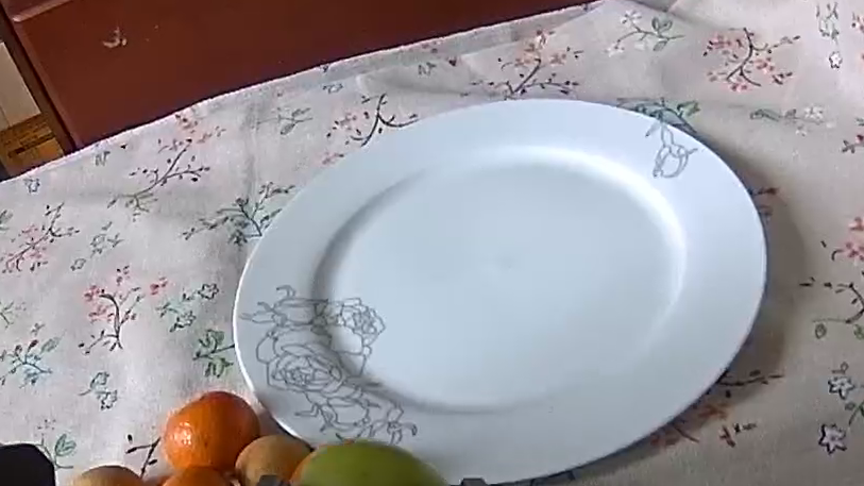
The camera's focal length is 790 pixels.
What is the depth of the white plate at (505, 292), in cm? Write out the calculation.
Real size ≈ 20.2 cm
Opposite edges: (239, 358), (761, 228)
Size in pixels = √((761 - 239)² + (358 - 228)²) = 538 px
Depth = focal length · real size / size in pixels = 790 · 20.2 / 538 = 29.7 cm
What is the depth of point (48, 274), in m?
0.410
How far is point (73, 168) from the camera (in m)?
0.473
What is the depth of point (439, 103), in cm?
39.1
